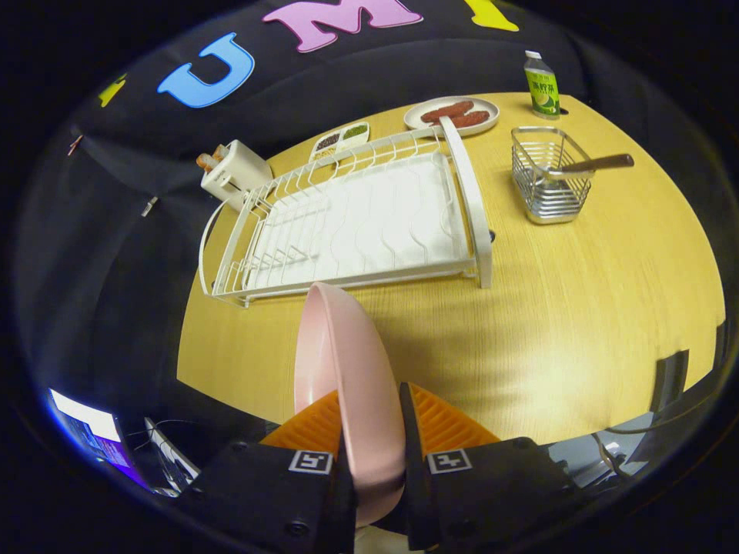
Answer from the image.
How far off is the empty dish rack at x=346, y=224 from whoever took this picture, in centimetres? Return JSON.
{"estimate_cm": 38.9}

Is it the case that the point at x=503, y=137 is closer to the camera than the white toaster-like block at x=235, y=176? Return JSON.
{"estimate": true}

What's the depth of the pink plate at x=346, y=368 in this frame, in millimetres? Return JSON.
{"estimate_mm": 94}

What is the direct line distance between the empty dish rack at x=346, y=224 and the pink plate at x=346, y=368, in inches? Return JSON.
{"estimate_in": 12.9}

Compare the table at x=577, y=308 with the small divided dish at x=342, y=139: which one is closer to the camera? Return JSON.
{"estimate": "table"}

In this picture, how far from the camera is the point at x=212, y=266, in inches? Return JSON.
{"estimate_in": 21.9}

